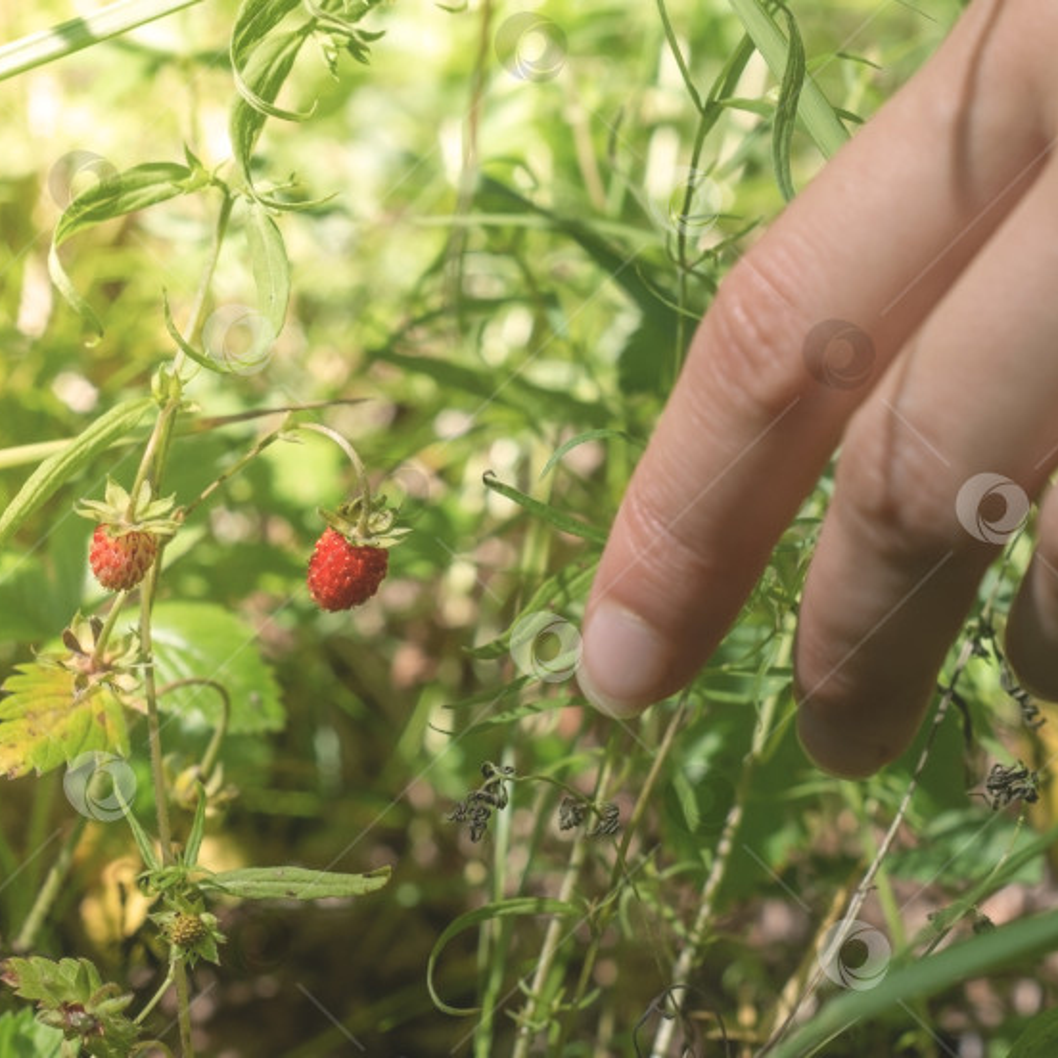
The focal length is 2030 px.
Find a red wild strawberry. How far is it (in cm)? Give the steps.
Location: (127, 533)
Edges: (108, 589), (144, 482)
Apparent size = √((144 − 108)² + (589 − 482)²) = 113 px
Actual size ≈ 1.4 cm
Distance = focal length × actual size ÷ apparent size = 2030 × 1.4 ÷ 113 = 25.2 cm
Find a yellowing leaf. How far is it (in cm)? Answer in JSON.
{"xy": [52, 721], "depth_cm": 26.2}
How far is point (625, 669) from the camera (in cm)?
26.2
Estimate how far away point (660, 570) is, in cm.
25.9
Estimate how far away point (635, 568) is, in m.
0.26
